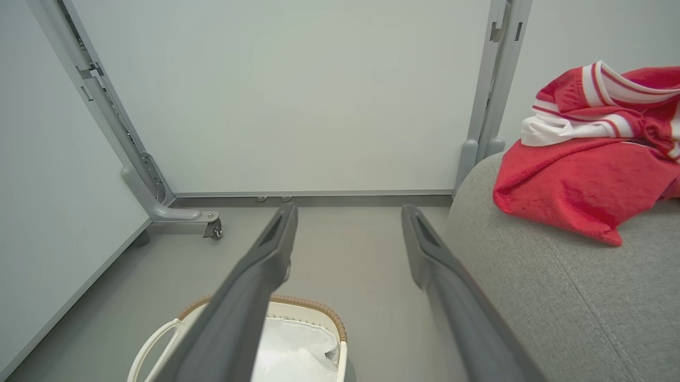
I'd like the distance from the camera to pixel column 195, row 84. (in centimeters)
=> Around 67.3 cm
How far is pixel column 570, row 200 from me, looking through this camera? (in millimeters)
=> Around 256 mm
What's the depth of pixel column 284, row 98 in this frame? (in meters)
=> Around 0.671 m
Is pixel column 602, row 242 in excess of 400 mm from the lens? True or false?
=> False
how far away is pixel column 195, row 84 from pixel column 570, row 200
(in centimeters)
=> Around 79.2 cm
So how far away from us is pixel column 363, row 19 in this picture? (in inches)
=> Around 22.0 in
